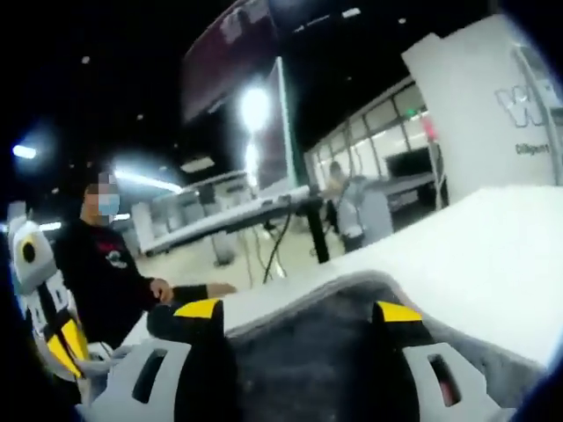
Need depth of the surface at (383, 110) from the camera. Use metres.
3.08

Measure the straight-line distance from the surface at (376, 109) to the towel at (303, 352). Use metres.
4.37

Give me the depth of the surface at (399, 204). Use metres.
1.83

